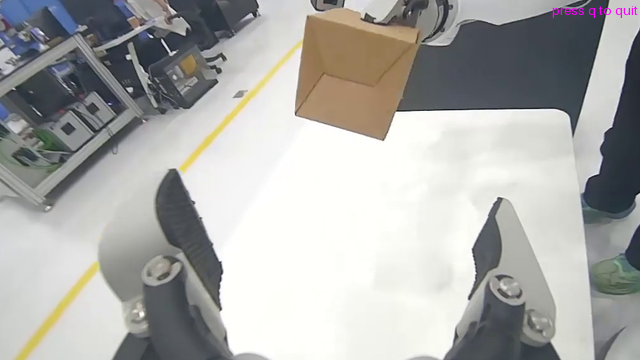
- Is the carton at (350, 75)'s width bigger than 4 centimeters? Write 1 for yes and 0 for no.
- 1
